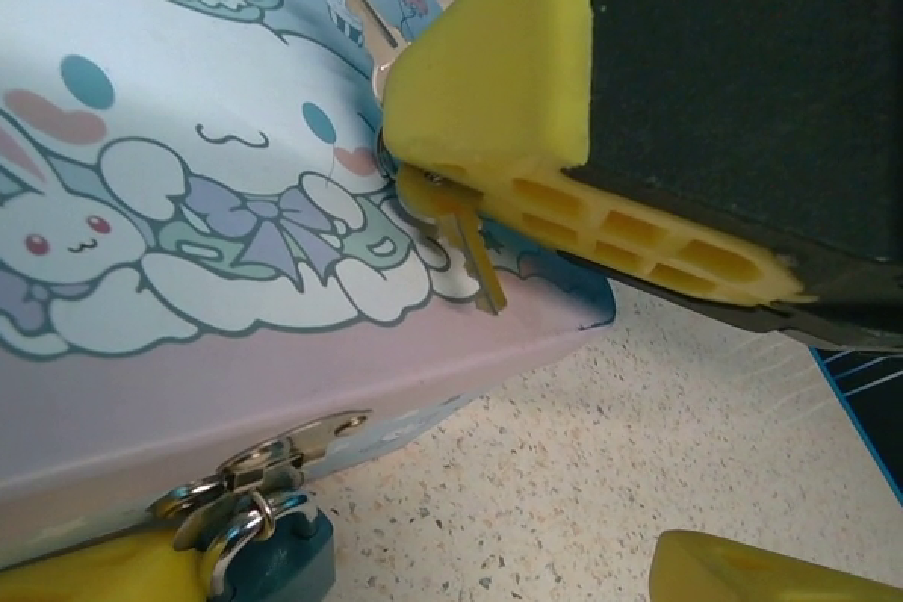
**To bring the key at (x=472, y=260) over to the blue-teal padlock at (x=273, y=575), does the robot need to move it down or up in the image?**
down

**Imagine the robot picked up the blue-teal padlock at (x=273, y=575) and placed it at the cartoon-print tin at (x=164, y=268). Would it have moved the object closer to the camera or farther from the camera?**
closer

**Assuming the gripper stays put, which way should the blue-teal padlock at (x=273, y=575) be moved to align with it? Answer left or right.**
right

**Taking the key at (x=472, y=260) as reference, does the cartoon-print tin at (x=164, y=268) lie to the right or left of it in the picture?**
left

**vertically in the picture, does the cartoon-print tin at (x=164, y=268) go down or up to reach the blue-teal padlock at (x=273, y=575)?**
down

